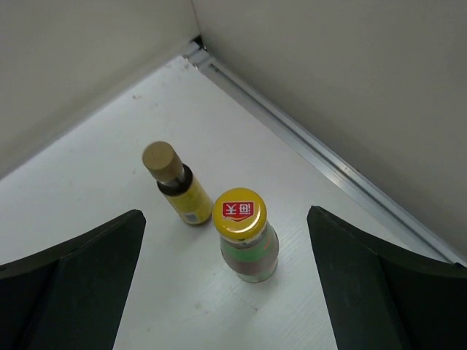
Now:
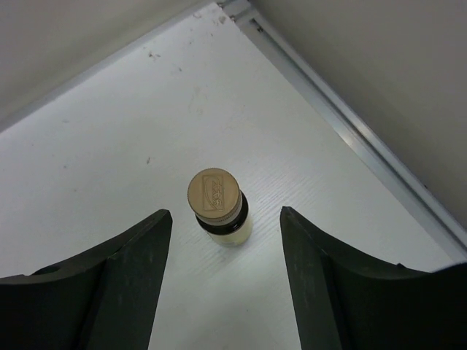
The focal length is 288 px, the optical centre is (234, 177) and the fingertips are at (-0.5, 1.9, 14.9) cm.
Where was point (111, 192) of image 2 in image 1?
[105, 198]
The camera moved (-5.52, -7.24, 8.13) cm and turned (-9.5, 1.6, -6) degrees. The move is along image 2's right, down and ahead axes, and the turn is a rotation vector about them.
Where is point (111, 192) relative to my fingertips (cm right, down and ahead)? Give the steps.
Same point in image 1: (105, 198)
Lens distortion: small
With the camera's turn undone = (105, 198) rotated by (9.5, -1.6, 6) degrees = (95, 136)
Shift in y = 136 - 192 = -56 px
Pixels from centre = 136 - 177 = -41 px
Depth = (focal length × move down - pixels from centre × move ahead) / shift = (288 × (-7.24) - (-41) × 8.13) / (-56) = (-2085.12 - (-333.33)) / (-56) = -1751.79 / (-56) = 31.3 cm
Right of the camera ≈ -13.6 cm
Down from the camera ≈ 1.7 cm
From the fingertips = (right, down, depth) - fingertips = (-13.6, 1.7, 31.3) - (-0.5, 1.9, 14.9) = (-13.1, -0.2, 16.4) cm
Between the fingers? no
